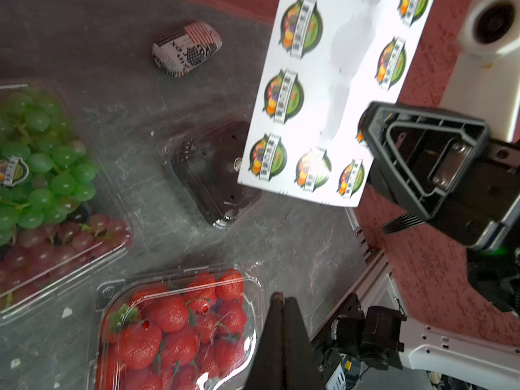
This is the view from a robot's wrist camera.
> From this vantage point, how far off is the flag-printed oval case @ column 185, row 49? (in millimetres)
about 432 millimetres
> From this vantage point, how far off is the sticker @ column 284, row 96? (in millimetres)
about 115 millimetres
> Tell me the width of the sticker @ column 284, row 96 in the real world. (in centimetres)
about 2.0 centimetres
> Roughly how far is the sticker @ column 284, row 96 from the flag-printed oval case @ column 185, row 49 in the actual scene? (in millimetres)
about 404 millimetres
